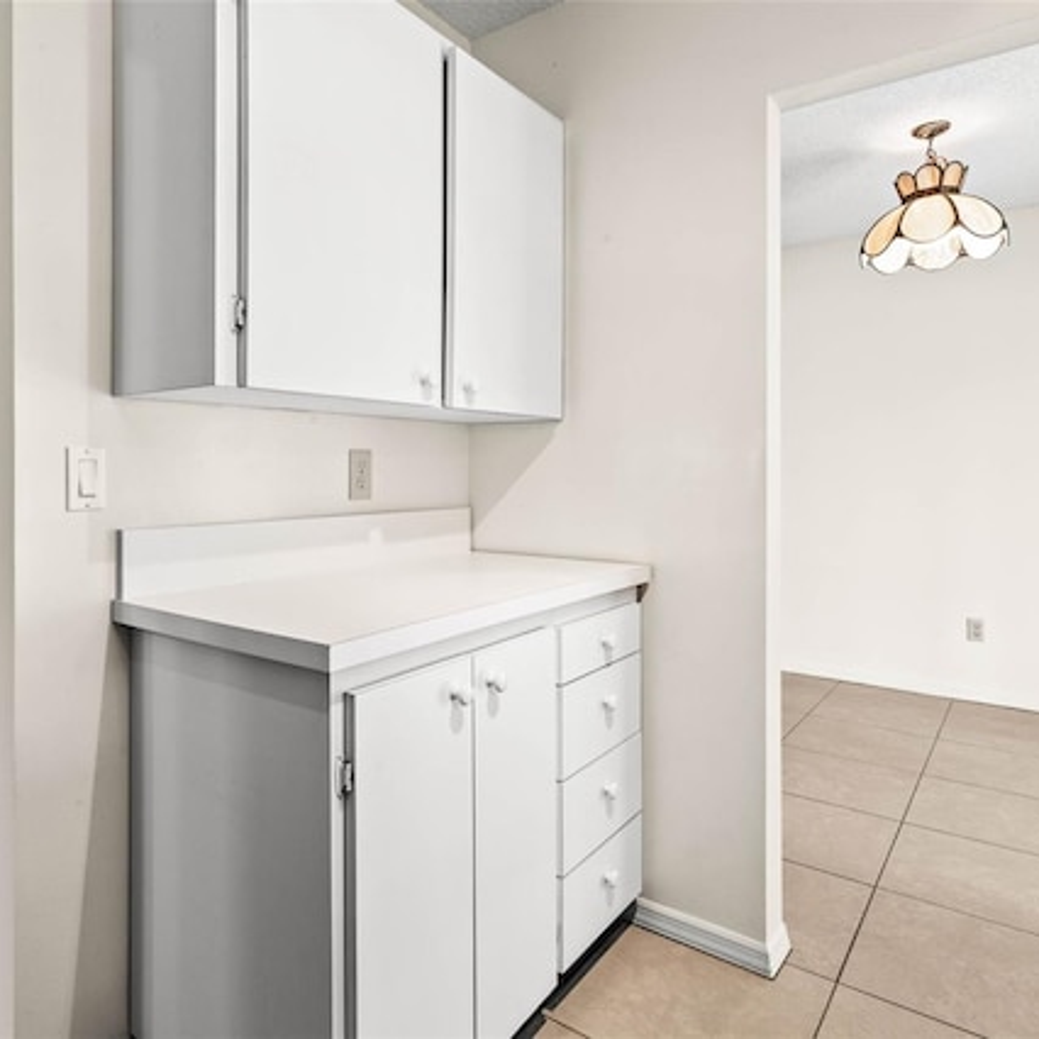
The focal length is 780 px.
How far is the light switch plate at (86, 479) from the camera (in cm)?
139.1
